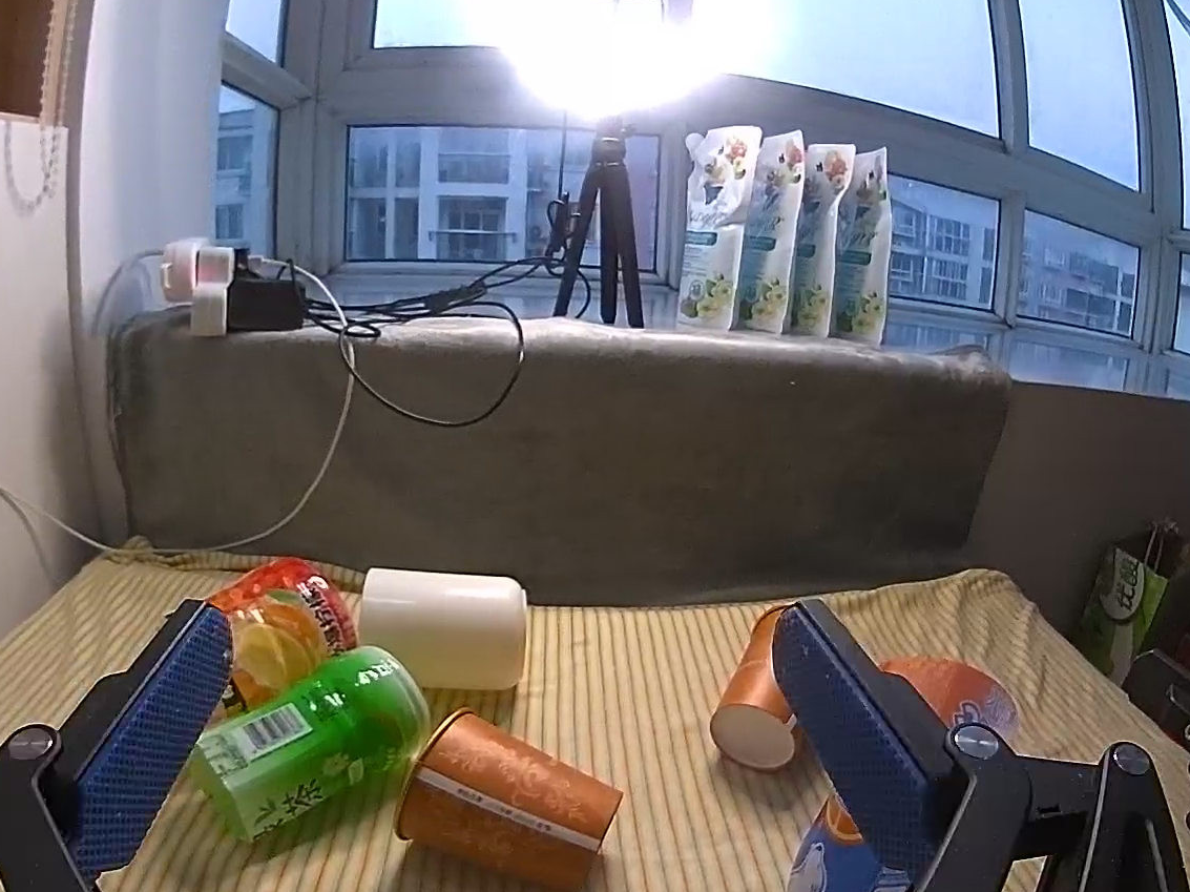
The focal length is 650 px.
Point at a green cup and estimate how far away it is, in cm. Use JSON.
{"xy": [354, 721], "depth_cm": 27.5}
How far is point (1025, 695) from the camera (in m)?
0.309
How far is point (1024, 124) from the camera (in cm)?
106.7
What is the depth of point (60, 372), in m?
0.483
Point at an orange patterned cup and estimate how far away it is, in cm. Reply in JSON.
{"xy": [494, 802], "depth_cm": 22.8}
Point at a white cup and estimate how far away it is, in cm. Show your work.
Location: (453, 626)
Edge pixels: (358, 624), (525, 636)
Size in pixels = √((525 - 358)² + (636 - 624)²) = 167 px
Actual size ≈ 9.5 cm
Distance from the camera = focal length × actual size / size in pixels = 650 × 9.5 / 167 = 37.0 cm
